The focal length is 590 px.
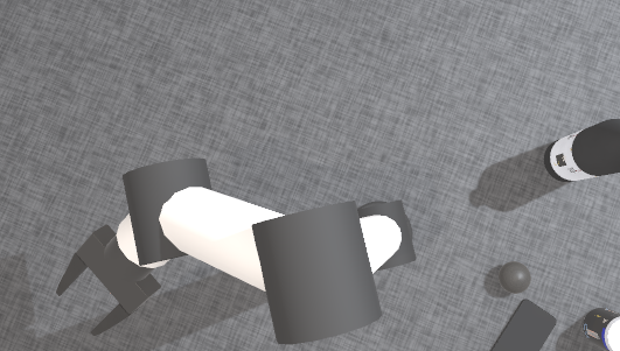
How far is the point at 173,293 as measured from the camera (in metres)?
1.198

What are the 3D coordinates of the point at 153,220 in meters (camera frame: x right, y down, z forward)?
(-0.173, 0.050, 0.668)

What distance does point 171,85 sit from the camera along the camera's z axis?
123.2 cm

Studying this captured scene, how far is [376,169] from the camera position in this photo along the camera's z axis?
1185 mm

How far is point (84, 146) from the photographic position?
123.6cm

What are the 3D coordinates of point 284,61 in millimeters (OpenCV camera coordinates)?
(-53, -237, 1218)

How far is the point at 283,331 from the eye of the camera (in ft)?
1.686

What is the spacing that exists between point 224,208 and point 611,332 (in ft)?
2.559

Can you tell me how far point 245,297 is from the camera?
1186 millimetres

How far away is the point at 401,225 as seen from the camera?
999 mm

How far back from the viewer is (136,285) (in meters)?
0.772

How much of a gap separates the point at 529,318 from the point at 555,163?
12.03 inches

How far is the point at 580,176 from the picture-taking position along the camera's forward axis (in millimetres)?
1043

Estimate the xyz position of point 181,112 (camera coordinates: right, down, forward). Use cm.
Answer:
(-26.4, -13.0, 122.6)

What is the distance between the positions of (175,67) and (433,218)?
61.5 centimetres
